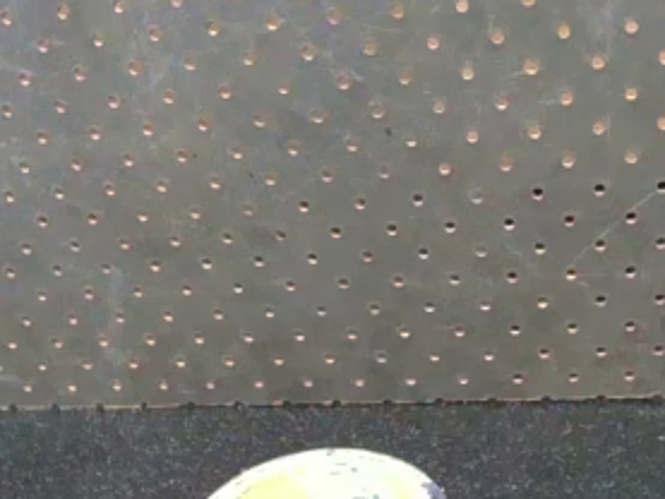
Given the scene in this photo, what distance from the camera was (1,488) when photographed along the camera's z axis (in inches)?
14.96

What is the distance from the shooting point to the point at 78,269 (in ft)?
1.309

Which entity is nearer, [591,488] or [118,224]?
[591,488]

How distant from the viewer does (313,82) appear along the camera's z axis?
334 millimetres

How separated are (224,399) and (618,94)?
0.786 ft

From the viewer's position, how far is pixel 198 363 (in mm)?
402

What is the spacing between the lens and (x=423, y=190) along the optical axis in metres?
0.338

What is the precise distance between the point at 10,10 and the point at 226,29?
3.71 inches

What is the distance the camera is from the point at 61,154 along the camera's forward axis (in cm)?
37.8

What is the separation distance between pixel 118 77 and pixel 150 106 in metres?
0.017

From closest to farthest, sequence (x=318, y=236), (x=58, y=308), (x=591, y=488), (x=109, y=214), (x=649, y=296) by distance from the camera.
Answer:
1. (x=591, y=488)
2. (x=649, y=296)
3. (x=318, y=236)
4. (x=109, y=214)
5. (x=58, y=308)

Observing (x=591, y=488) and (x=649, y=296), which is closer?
(x=591, y=488)

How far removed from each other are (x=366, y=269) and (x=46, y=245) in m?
0.156

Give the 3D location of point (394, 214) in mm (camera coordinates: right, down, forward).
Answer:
(28, -15, 346)

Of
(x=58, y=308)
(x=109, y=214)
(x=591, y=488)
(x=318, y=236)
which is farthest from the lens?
(x=58, y=308)

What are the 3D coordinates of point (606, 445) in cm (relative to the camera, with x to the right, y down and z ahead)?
(11.8, 8.5, 32.3)

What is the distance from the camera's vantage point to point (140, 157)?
36.8cm

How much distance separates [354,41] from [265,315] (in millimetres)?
135

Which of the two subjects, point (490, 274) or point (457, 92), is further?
point (490, 274)

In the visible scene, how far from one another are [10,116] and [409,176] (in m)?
0.181

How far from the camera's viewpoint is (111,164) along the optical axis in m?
0.373

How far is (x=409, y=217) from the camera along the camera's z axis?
0.344 meters

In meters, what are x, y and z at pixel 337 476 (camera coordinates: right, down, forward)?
(0.002, 0.081, 0.277)
